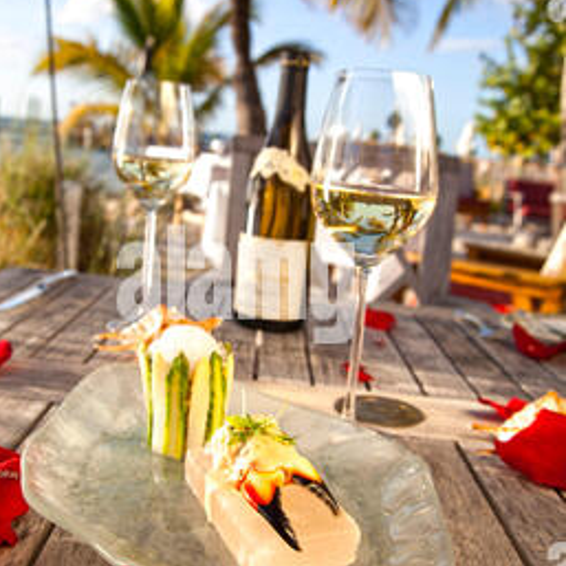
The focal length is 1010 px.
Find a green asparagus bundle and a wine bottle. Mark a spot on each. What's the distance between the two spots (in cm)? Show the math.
Green asparagus bundle: at (183, 397), depth: about 60.5 cm
Wine bottle: at (278, 214), depth: about 113.8 cm
Difference in the image plane: about 17.9 cm
Depth difference = 113.8 - 60.5 = 53.3 cm
Total distance = sqrt(difference in the image plane^2 + depth difference^2) = sqrt(17.9^2 + 53.3^2) = 56.2 cm
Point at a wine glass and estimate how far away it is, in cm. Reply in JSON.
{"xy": [373, 186], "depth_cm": 66.8}
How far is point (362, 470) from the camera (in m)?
0.59
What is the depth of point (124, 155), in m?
0.93
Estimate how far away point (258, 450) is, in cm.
52.1
